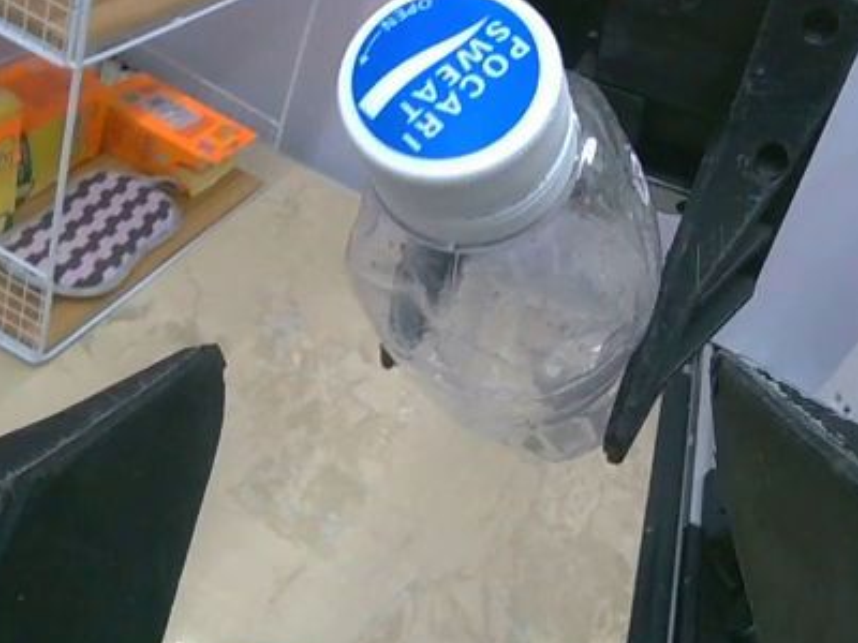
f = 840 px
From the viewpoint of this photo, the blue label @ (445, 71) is 11cm away.
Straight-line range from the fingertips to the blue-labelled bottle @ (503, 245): 3cm.
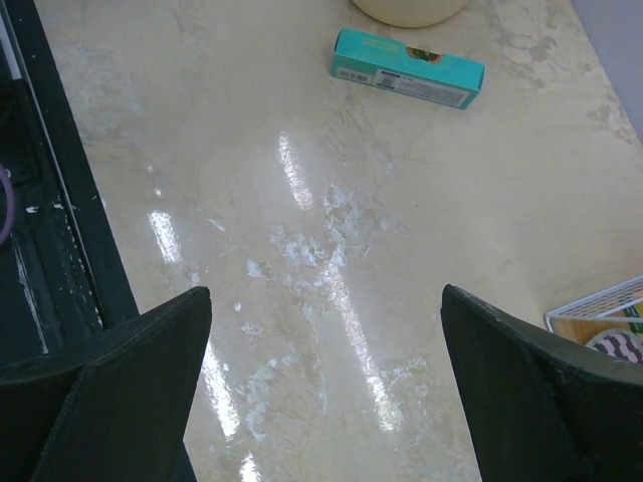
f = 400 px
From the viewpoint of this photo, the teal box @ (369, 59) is 48cm away.
